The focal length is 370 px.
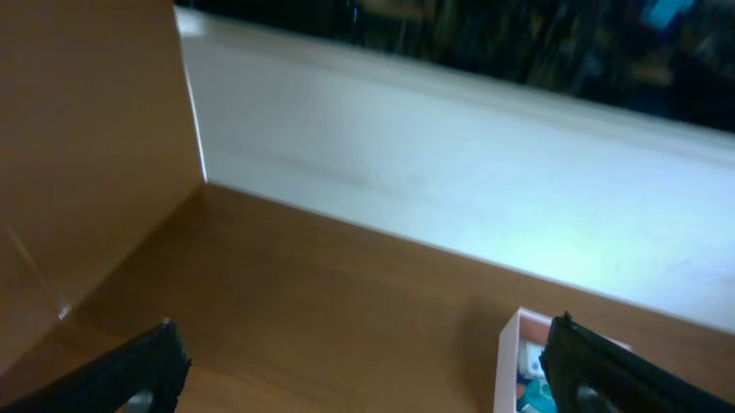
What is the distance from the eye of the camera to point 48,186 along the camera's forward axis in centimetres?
54.4

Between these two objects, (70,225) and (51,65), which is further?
(70,225)

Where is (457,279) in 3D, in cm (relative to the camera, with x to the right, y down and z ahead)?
(19.3, 15.7, 81.3)

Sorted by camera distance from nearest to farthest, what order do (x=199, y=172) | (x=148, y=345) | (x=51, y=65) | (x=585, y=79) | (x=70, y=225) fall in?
(x=148, y=345), (x=51, y=65), (x=70, y=225), (x=585, y=79), (x=199, y=172)

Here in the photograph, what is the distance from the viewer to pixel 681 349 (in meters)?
0.758

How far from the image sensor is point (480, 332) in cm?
72.2

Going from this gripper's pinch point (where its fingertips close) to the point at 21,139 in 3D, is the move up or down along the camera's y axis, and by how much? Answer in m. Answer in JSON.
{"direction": "up", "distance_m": 0.125}

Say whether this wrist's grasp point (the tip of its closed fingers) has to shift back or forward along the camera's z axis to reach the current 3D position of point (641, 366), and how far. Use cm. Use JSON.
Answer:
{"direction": "back", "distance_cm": 2.8}

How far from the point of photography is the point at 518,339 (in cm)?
67.0

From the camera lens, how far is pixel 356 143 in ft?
2.490

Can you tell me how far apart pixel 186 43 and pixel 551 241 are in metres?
0.839

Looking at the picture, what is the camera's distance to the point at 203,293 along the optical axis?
27.72 inches

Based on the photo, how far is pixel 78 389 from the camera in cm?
6.2

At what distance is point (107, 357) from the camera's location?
0.072 m

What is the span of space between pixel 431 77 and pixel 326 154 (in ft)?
0.898

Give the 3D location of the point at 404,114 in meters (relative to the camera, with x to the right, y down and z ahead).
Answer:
(0.066, -0.173, 0.690)

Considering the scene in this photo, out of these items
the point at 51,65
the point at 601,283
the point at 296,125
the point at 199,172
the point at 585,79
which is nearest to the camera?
the point at 51,65

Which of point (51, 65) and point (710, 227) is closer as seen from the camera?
point (51, 65)

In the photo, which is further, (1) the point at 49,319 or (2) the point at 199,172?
(2) the point at 199,172

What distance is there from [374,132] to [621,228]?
520mm

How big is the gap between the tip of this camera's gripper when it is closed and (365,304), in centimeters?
65.9

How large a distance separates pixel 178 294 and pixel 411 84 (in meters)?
0.575

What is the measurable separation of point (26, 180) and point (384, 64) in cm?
56.1

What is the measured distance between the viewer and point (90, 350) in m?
0.598

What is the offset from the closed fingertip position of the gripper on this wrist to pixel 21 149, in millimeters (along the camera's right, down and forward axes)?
(-466, -111, 400)

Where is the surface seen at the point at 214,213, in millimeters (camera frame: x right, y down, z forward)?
(-358, 15, 862)

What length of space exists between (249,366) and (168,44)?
599 millimetres
